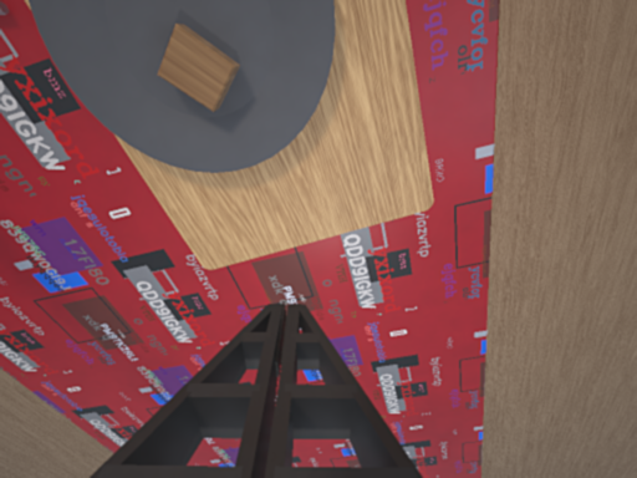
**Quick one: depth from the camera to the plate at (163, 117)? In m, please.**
approximately 0.271 metres

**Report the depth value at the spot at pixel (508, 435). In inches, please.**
approximately 86.6 inches

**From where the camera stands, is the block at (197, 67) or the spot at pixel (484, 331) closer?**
the block at (197, 67)

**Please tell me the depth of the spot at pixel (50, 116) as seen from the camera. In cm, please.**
approximately 27.8 centimetres

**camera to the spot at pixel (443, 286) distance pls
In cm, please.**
approximately 38.6 centimetres

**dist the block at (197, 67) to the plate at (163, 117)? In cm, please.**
approximately 6.1 centimetres

